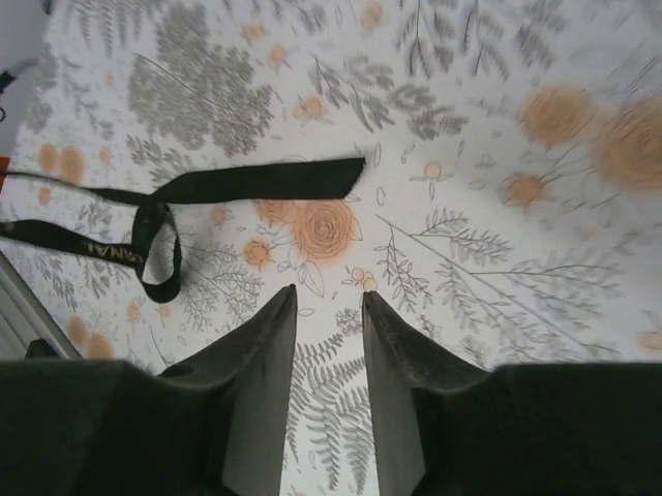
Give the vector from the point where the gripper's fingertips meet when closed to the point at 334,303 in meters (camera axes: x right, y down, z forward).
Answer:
(0.003, 0.017, 0.112)

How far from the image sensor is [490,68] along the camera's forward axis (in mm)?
212

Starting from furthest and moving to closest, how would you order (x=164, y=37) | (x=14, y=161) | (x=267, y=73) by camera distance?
(x=14, y=161) > (x=164, y=37) > (x=267, y=73)

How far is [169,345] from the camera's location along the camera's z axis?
33.5cm

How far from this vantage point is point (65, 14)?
0.382m

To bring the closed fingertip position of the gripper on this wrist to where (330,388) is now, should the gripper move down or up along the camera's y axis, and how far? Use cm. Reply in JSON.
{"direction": "down", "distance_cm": 7.4}

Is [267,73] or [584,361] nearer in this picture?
[584,361]

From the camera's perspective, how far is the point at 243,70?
0.941 ft

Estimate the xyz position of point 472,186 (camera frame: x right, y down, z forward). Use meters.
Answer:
(0.075, -0.032, 0.219)

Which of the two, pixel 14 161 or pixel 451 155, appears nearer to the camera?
pixel 451 155

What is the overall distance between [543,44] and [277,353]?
0.199 meters

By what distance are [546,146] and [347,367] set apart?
0.170 meters

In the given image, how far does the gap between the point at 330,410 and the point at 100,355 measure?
0.245m

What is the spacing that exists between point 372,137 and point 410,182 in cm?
3.6

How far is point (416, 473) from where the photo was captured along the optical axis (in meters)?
0.067

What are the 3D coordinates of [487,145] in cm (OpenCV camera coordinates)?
(8.2, -5.4, 21.4)

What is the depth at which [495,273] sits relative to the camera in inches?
8.47

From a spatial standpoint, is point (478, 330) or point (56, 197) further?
point (56, 197)

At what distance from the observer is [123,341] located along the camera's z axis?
362 mm

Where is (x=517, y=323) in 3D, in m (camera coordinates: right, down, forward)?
(0.096, 0.041, 0.211)

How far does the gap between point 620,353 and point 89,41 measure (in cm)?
46.5

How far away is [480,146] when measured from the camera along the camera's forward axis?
0.216 m

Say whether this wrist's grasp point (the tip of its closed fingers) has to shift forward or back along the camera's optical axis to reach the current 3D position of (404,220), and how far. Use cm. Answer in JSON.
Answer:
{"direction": "forward", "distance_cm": 8.8}

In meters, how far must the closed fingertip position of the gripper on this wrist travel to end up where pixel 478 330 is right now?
0.111

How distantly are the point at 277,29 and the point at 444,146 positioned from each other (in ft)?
0.467

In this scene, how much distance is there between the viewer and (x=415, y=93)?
0.231 m

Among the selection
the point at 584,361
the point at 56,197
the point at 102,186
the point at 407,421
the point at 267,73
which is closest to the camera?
the point at 407,421
